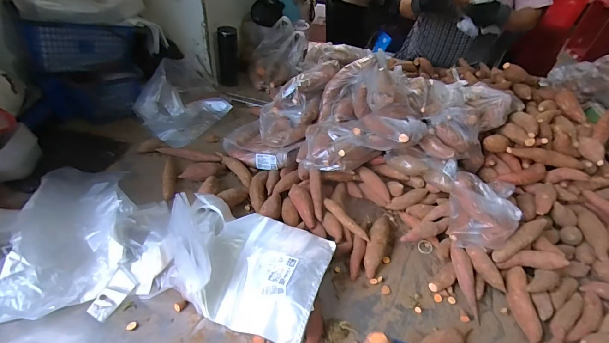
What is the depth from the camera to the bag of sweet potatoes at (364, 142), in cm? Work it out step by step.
Opposite edges: (306, 150), (427, 129)
Real span parallel to the image plane ≈ 28.2 cm
Apparent span = √((427 - 306)² + (150 - 129)²) = 123 px
Focal length ≈ 320 px
Depth = focal length · real span / apparent span = 320 · 28.2 / 123 = 73.4 cm
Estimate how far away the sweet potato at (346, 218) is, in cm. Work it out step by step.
Opposite edges: (324, 198), (367, 241)
Real span parallel to the image plane ≈ 13.3 cm
Apparent span = √((367 - 324)² + (241 - 198)²) = 61 px
Depth = focal length · real span / apparent span = 320 · 13.3 / 61 = 69.8 cm
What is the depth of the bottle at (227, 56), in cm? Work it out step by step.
Opposite edges: (226, 25), (229, 86)
Real span parallel to the image plane ≈ 21.0 cm
Apparent span = √((229 - 226)² + (86 - 25)²) = 61 px
Depth = focal length · real span / apparent span = 320 · 21.0 / 61 = 110.2 cm
